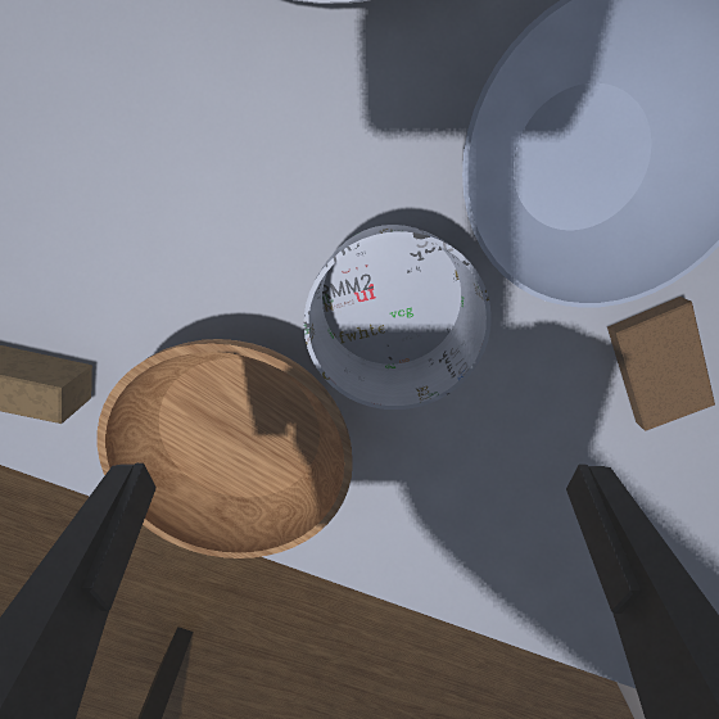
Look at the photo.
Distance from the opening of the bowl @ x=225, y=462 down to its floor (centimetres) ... 2.2
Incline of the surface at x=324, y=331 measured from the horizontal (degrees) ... 85
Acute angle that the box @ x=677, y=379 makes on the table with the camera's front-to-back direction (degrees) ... 27
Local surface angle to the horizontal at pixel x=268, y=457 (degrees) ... 0
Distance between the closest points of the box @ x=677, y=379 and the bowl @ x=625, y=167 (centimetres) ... 2.8
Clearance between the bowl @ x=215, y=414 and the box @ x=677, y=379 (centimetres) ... 11.4
